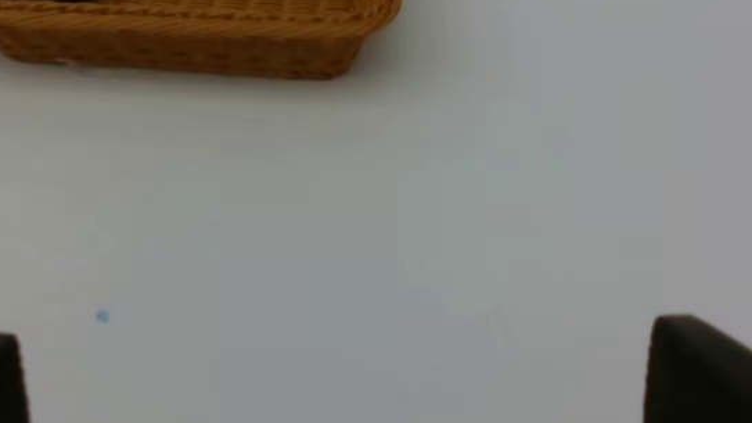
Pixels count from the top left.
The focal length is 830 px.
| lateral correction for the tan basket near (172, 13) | left |
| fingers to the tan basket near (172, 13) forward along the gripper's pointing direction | 38.6 cm |
